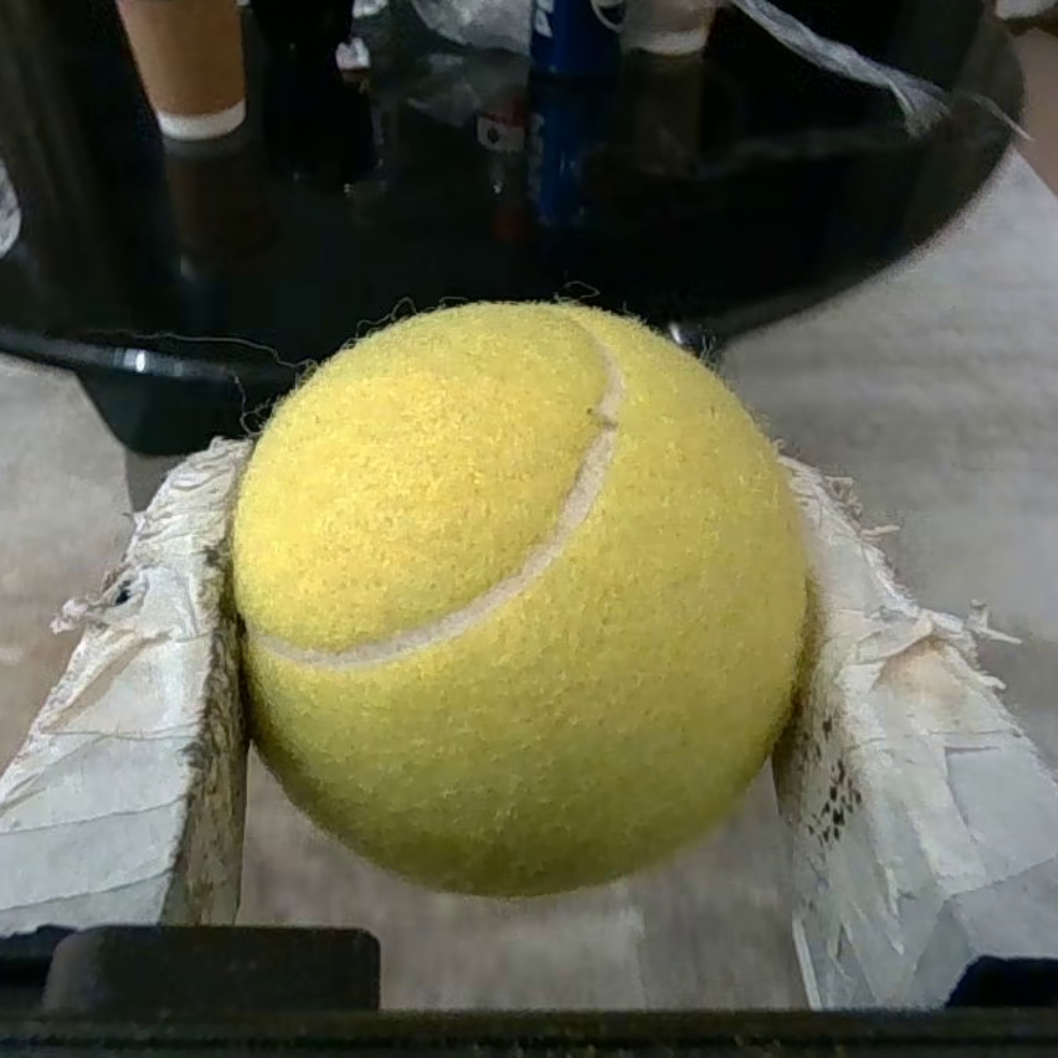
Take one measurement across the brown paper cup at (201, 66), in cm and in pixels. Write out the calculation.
Physical size ≈ 6.6 cm
Edges: (138, 71), (241, 64)
Apparent size = √((241 − 138)² + (71 − 64)²) = 103 px
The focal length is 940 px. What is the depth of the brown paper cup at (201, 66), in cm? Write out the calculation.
Distance from the camera = focal length × physical size / apparent size = 940 × 6.6 / 103 = 60.2 cm
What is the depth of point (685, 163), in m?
0.59
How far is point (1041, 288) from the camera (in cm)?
120.7
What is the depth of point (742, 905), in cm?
71.4
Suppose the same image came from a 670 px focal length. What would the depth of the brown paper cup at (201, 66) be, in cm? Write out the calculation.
Distance from the camera = focal length × physical size / apparent size = 670 × 6.6 / 103 = 42.9 cm
